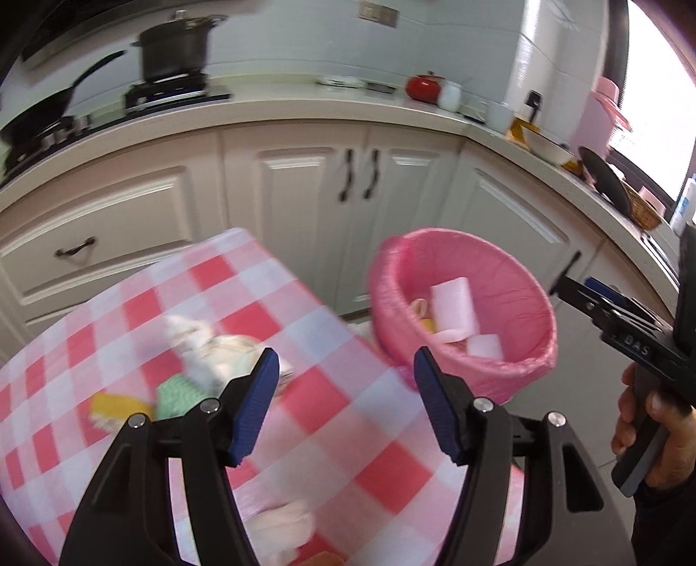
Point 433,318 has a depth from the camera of 374 mm.
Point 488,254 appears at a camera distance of 371 mm.
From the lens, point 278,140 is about 438 mm away.
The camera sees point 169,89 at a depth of 397 mm.
